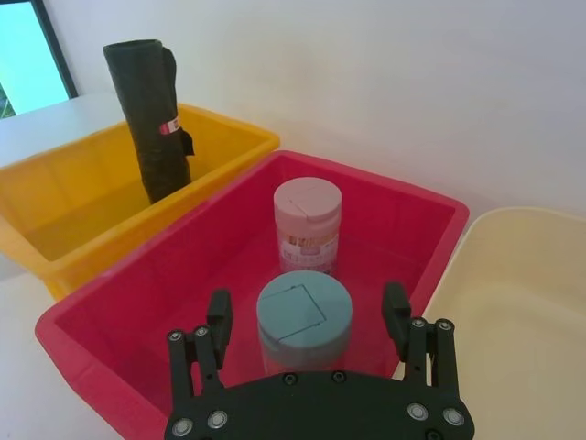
Q: what is distance of the spot at (470,48) to the camera
Give it in mm. Digits only.
A: 276
Q: depth of the spot at (15,197)
Give it in mm. Digits only.
A: 332
Q: Tell me the distance between the blue-lidded jar located at (304,316) and the spot at (177,372). Give it in mm. Digits only.
A: 64
Q: What's the 3D distance the spot at (541,326) to the pink-lidded jar located at (309,225)? Give it in mm. Digits only.
A: 184
Q: Find the depth of the pink-lidded jar located at (309,225). Give it in mm. Digits only.
A: 243
Q: Tell me the distance from the viewpoint to the blue-lidded jar located at (304,316). Give it in mm. Digits only.
A: 175
